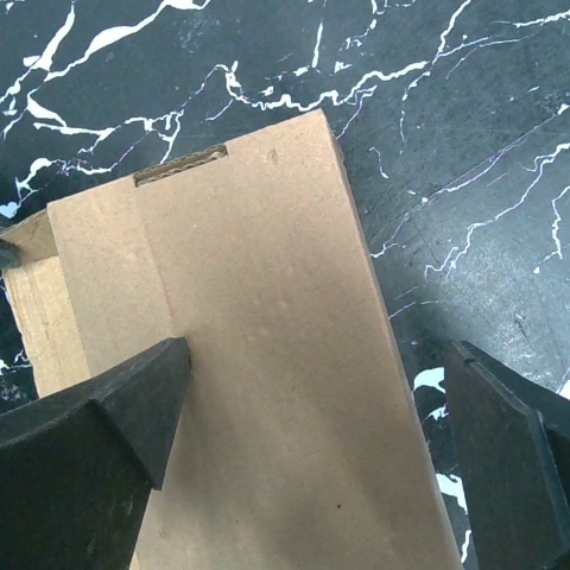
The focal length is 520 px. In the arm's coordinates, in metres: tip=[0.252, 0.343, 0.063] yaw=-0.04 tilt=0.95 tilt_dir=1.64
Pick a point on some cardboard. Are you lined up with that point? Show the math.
Cardboard: at (208, 249)
Where the gripper would land if lowered straight down: (313, 351)
Error right in the picture: about -0.029 m
Error up in the picture: about 0.029 m
Picture right, in the arm's axes = (cos(yaw), sin(yaw)) = (cos(-0.04), sin(-0.04)) = (0.999, -0.040)
Picture up, in the arm's axes = (-sin(yaw), cos(yaw)) = (0.040, 0.999)
Move = error right * picture right + error up * picture up = -0.029 * (0.999, -0.040) + 0.029 * (0.040, 0.999) = (-0.028, 0.030) m
Target = tip + move = (0.252, 0.343) + (-0.028, 0.030) = (0.224, 0.373) m
Distance to move = sqrt((-0.028)^2 + 0.030^2) = 0.041 m
Lined up (within 0.02 m)? 0.041 >= 0.02, so no
